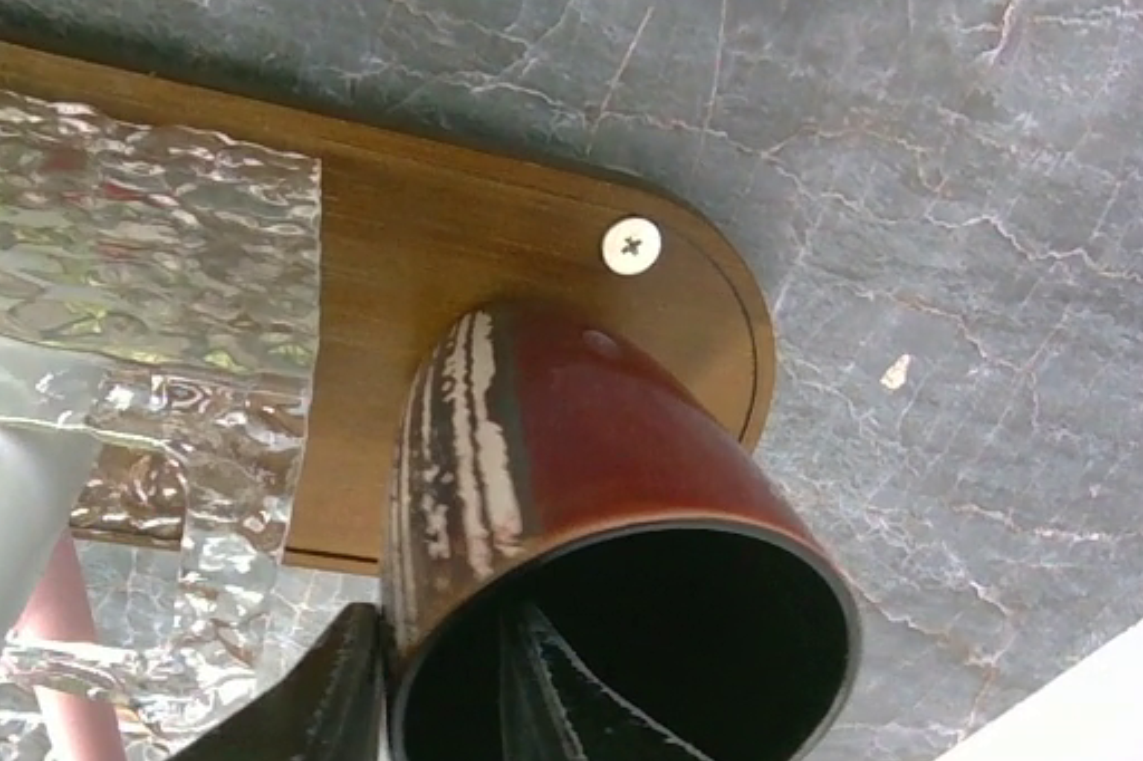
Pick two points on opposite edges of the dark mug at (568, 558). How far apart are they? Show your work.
Real size ≈ 5.4 cm
Edge pixels: (385, 607), (785, 502)
Apparent size = √((785 − 385)² + (607 − 502)²) = 414 px
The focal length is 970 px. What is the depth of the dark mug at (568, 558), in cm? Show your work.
Depth = focal length × real size / apparent size = 970 × 5.4 / 414 = 12.7 cm
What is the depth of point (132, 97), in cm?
15.8
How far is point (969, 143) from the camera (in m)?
0.207
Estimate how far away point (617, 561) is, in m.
0.176
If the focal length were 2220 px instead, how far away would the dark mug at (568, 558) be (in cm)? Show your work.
Depth = focal length × real size / apparent size = 2220 × 5.4 / 414 = 29.0 cm
